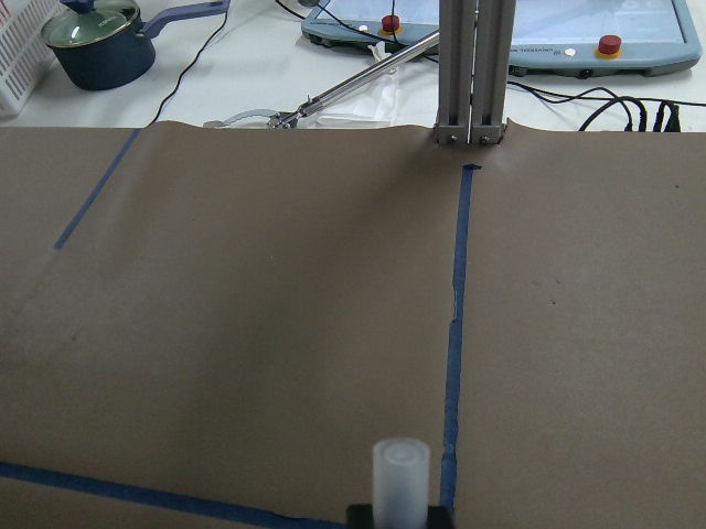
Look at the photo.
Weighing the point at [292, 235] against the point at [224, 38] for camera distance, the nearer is the point at [292, 235].
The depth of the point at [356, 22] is 86.1 cm.
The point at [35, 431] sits 38.8 cm from the camera.
